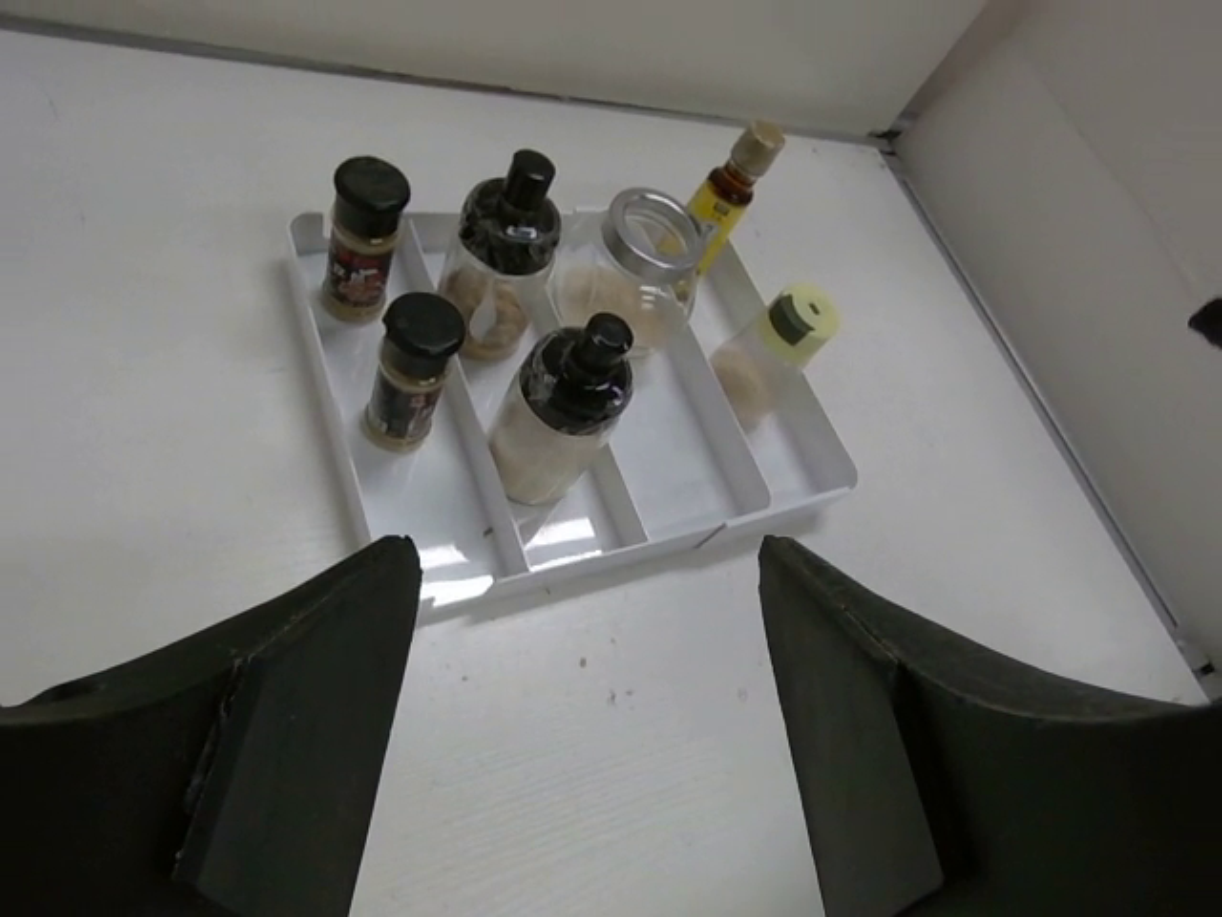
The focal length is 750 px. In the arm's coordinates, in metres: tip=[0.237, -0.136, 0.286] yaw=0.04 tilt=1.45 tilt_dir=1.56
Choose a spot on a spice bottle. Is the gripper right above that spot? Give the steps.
Spice bottle: pixel (371, 190)
Spot straight below the gripper: (390, 775)
Error right in the image ≈ -0.069 m
Error up in the image ≈ 0.277 m
Image right, in the arm's axes = (cos(yaw), sin(yaw)) = (cos(0.04), sin(0.04)) = (0.999, 0.040)
Image up, in the arm's axes = (-sin(yaw), cos(yaw)) = (-0.040, 0.999)
Move = error right · image right + error up · image up = -0.069 · (0.999, 0.040) + 0.277 · (-0.040, 0.999) = (-0.080, 0.274) m
Target = tip + move = (0.237, -0.136) + (-0.080, 0.274) = (0.157, 0.138) m
Length of the move = √((-0.080)² + 0.274²) = 0.285 m
Lined up (within 0.02 m)? 0.285 ≥ 0.02, so no
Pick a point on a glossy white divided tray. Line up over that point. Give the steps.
Glossy white divided tray: pixel (680, 482)
Spot straight below the gripper: (390, 775)
Error right in the image ≈ 0.168 m
Error up in the image ≈ 0.204 m
Image right, in the arm's axes = (cos(yaw), sin(yaw)) = (cos(0.04), sin(0.04)) = (0.999, 0.040)
Image up, in the arm's axes = (-sin(yaw), cos(yaw)) = (-0.040, 0.999)
Move = error right · image right + error up · image up = 0.168 · (0.999, 0.040) + 0.204 · (-0.040, 0.999) = (0.160, 0.211) m
Target = tip + move = (0.237, -0.136) + (0.160, 0.211) = (0.397, 0.075) m
Length of the move = √(0.160² + 0.211²) = 0.265 m
Lined up to begin with (within 0.02 m)? 0.265 ≥ 0.02, so no
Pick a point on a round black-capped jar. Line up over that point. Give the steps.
Round black-capped jar: pixel (426, 329)
Spot straight below the gripper: (390, 775)
Error right in the image ≈ -0.026 m, after correcting for the viewing angle (in raw pixels, the point is right of the landing spot)
Error up in the image ≈ 0.192 m
Image right, in the arm's axes = (cos(yaw), sin(yaw)) = (cos(0.04), sin(0.04)) = (0.999, 0.040)
Image up, in the arm's axes = (-sin(yaw), cos(yaw)) = (-0.040, 0.999)
Move = error right · image right + error up · image up = -0.026 · (0.999, 0.040) + 0.192 · (-0.040, 0.999) = (-0.034, 0.191) m
Target = tip + move = (0.237, -0.136) + (-0.034, 0.191) = (0.203, 0.055) m
Length of the move = √((-0.034)² + 0.191²) = 0.194 m
Lined up to begin with (within 0.02 m)? 0.194 ≥ 0.02, so no
